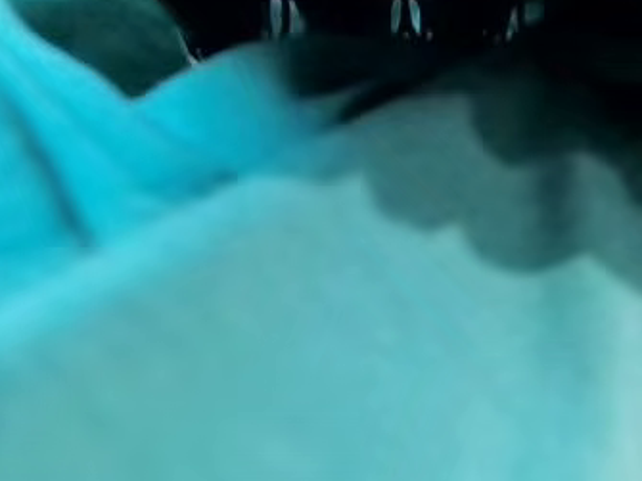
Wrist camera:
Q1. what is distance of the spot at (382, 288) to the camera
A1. Maybe 7.1 cm.

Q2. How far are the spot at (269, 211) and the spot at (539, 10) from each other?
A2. My estimate is 4.8 cm.

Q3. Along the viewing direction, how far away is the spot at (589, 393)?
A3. 7.1 cm from the camera.

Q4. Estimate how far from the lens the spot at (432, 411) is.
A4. Depth: 6.7 cm.

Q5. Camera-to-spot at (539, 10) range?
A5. 7.9 cm, roughly.

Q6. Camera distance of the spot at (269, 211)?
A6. Depth: 7.0 cm.

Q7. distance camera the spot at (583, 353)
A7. Maybe 7.4 cm.

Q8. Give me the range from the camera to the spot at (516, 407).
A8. I'd estimate 7.0 cm.

